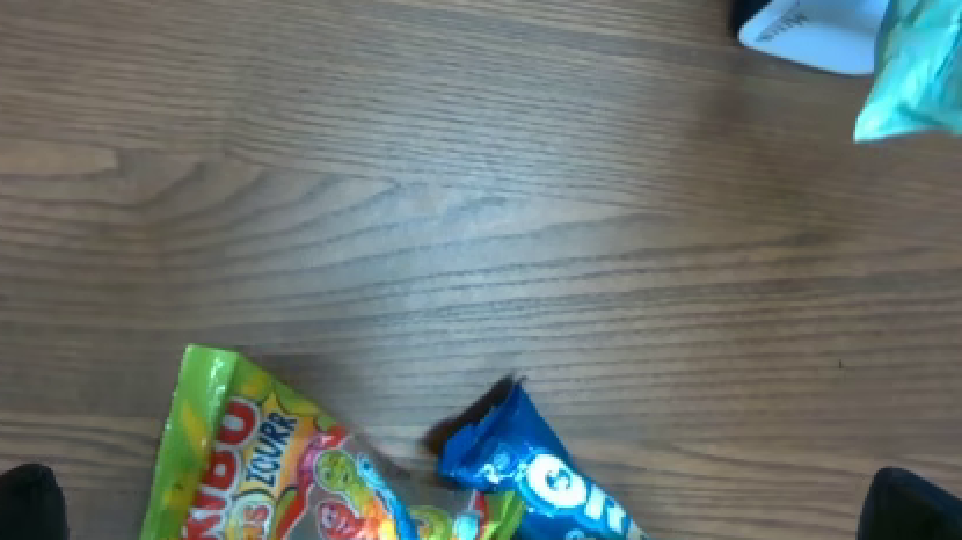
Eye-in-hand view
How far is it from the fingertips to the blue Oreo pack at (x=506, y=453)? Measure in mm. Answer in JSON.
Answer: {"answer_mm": 263}
